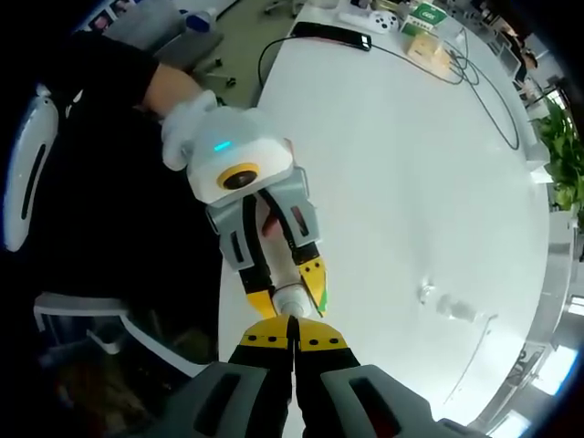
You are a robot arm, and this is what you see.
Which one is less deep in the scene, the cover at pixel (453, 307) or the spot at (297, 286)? The spot at (297, 286), I think.
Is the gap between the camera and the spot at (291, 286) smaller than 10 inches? Yes
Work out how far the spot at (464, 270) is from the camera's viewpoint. I'd estimate 24.6 centimeters.
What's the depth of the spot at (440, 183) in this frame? It's about 24.8 centimeters away.
